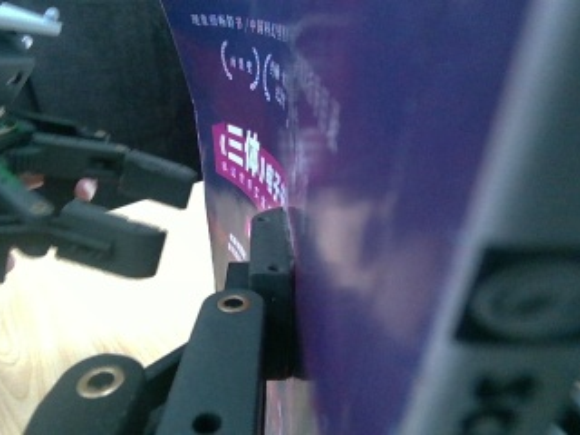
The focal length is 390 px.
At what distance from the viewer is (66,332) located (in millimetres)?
327

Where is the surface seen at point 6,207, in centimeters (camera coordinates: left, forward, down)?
(10.7, 14.1, -0.4)

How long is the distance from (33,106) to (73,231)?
43.20 inches

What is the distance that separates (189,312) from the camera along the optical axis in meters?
0.352

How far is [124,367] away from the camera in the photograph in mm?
63

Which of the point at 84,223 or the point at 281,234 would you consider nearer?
the point at 281,234

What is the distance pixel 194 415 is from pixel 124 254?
0.111m

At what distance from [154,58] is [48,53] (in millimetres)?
286

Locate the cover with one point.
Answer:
[356, 164]

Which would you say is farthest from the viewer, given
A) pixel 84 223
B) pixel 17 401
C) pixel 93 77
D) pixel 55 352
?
pixel 93 77

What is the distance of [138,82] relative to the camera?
114.6cm

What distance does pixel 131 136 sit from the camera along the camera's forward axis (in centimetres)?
120.0

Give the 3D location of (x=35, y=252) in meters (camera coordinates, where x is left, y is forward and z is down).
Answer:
(0.099, 0.146, 0.014)

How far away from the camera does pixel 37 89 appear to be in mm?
998

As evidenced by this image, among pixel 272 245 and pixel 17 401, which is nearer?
pixel 272 245

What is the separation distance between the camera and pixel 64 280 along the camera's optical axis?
0.387 m

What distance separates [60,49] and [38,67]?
0.241 ft

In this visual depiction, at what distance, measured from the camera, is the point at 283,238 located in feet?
0.344
